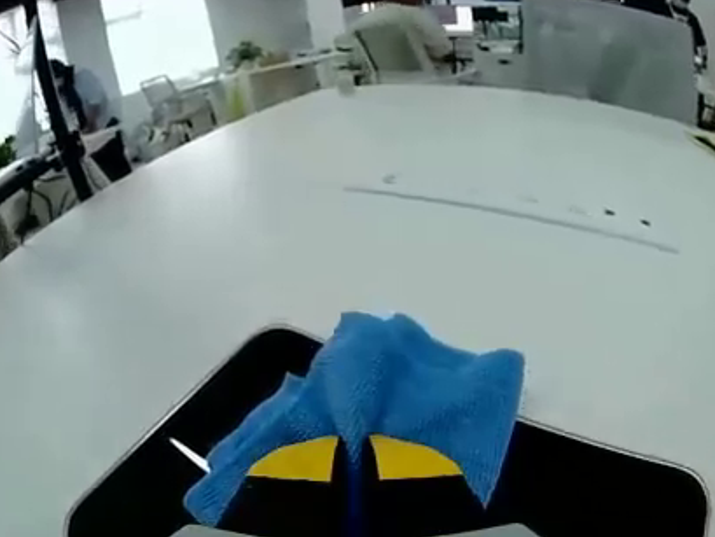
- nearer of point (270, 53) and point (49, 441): Point (49, 441)
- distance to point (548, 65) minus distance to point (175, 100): -2.559m
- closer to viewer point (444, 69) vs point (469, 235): Point (469, 235)
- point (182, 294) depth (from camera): 0.231m
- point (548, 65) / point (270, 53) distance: 3.560m
